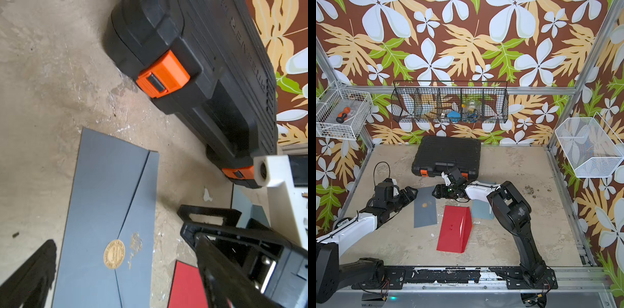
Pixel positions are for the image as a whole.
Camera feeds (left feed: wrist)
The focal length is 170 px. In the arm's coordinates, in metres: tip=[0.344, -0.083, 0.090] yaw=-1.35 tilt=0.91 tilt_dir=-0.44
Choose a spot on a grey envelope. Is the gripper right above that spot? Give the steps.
Grey envelope: at (111, 199)
Going straight down, the gripper lands at: (75, 226)
Gap right in the image ≈ 0.037 m
Gap up in the image ≈ 0.020 m
Image right, in the arm's axes = (cos(yaw), sin(yaw)) = (cos(-1.35), sin(-1.35)) = (0.219, -0.976)
Image up, in the arm's axes = (-sin(yaw), cos(yaw)) = (0.976, 0.219)
Move = gap right × image right + gap up × image up = 0.037 × (0.219, -0.976) + 0.020 × (0.976, 0.219) = (0.028, -0.032) m
New position = tip + move = (0.344, -0.083) + (0.028, -0.032) = (0.372, -0.115) m
Distance to move = √(0.028² + (-0.032)²) = 0.043 m
Lined up (within 0.02 m)? 0.043 ≥ 0.02, so no
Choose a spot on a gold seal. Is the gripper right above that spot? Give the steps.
Gold seal: at (114, 254)
Going straight down, the gripper lands at: (75, 226)
Gap right in the image ≈ 0.043 m
Gap up in the image ≈ -0.030 m
Image right, in the arm's axes = (cos(yaw), sin(yaw)) = (cos(-1.35), sin(-1.35)) = (0.219, -0.976)
Image up, in the arm's axes = (-sin(yaw), cos(yaw)) = (0.976, 0.219)
Move = gap right × image right + gap up × image up = 0.043 × (0.219, -0.976) + (-0.030) × (0.976, 0.219) = (-0.020, -0.049) m
New position = tip + move = (0.344, -0.083) + (-0.020, -0.049) = (0.324, -0.132) m
Distance to move = √((-0.020)² + (-0.049)²) = 0.053 m
Lined up (within 0.02 m)? 0.053 ≥ 0.02, so no
